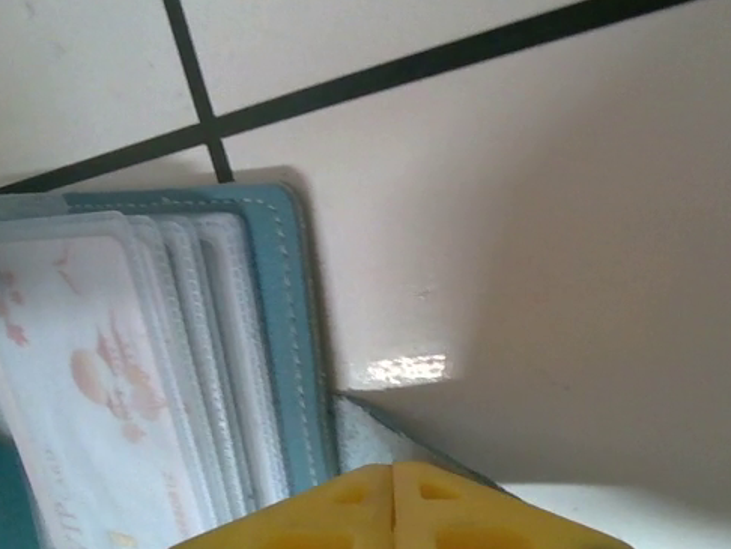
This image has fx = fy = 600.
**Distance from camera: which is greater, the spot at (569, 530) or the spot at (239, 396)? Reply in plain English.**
The spot at (239, 396) is deeper.

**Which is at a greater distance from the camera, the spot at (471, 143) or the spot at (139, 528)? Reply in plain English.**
the spot at (139, 528)

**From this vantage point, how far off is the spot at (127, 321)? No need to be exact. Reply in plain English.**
Close to 111 millimetres.

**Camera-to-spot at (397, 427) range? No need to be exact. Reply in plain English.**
Depth: 110 millimetres.

